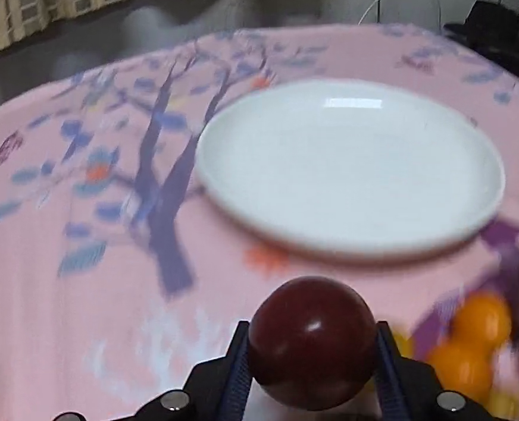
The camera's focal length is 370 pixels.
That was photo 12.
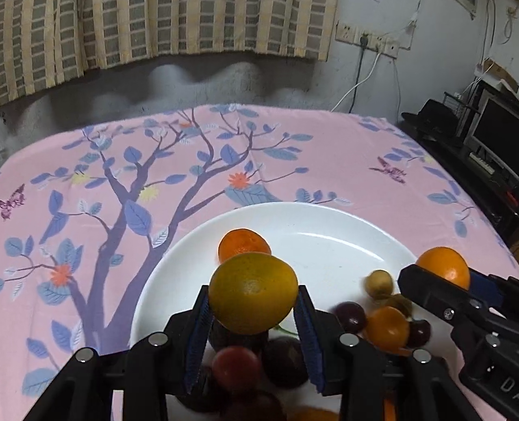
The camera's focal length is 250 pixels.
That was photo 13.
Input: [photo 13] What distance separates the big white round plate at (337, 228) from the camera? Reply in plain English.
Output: It's roughly 24.3 centimeters from the lens.
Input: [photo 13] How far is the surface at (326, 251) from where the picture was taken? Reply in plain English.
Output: Approximately 23.5 centimeters.
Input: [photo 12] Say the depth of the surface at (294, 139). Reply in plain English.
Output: Its depth is about 34.5 centimeters.
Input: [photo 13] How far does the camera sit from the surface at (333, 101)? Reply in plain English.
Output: Its depth is about 97.7 centimeters.
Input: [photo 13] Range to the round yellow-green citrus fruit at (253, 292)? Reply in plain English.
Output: 9.5 centimeters from the camera.
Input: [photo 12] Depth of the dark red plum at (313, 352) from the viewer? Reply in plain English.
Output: Roughly 9.0 centimeters from the viewpoint.
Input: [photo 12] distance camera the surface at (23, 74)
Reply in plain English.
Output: 85.4 centimeters from the camera.
